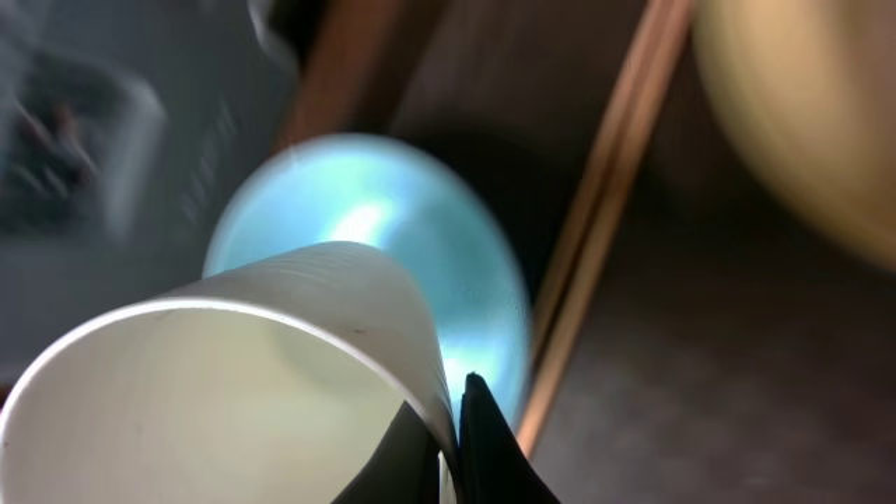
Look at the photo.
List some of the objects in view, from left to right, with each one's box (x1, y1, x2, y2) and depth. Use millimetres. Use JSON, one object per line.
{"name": "light blue plate", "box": [204, 134, 529, 427], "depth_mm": 185}
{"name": "beige bowl", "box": [694, 0, 896, 270], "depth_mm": 144}

